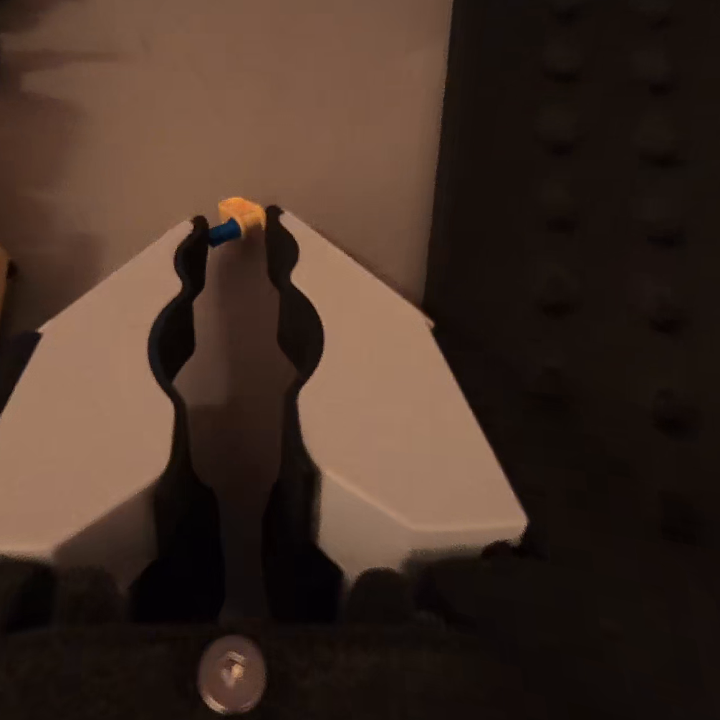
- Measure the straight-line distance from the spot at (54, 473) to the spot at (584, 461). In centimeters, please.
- 10.9 cm or so.
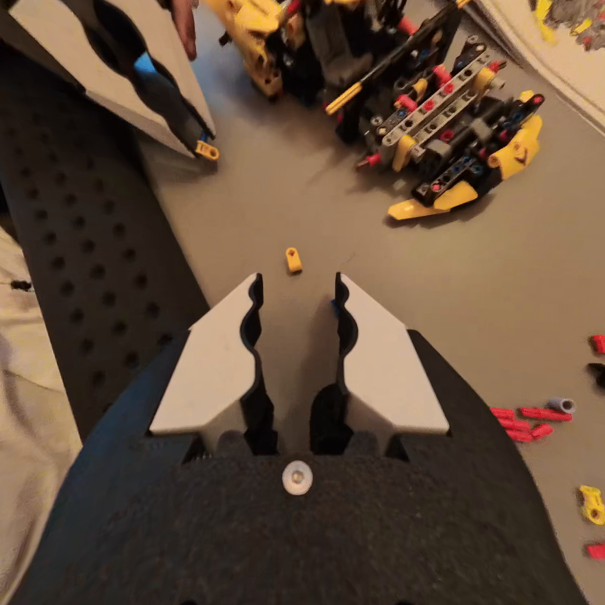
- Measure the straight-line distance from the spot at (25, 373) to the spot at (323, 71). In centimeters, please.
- 28.9 cm or so.
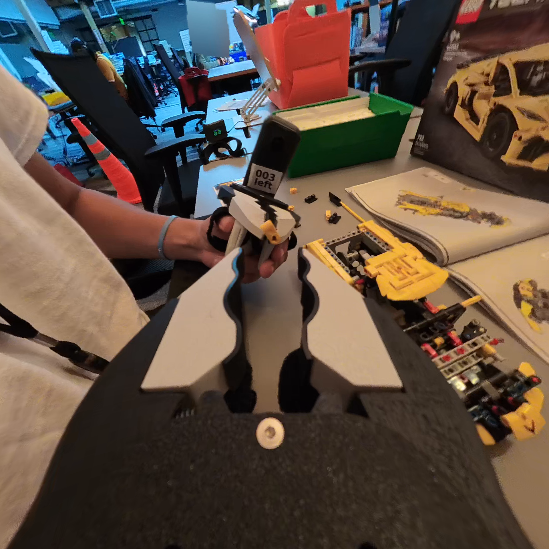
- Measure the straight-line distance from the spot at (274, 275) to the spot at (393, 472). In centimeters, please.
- 30.4 cm or so.
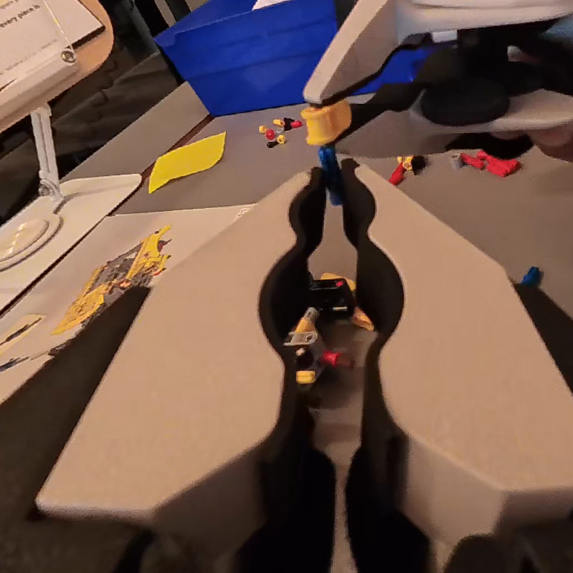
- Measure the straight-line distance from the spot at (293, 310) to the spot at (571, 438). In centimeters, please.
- 5.2 cm or so.
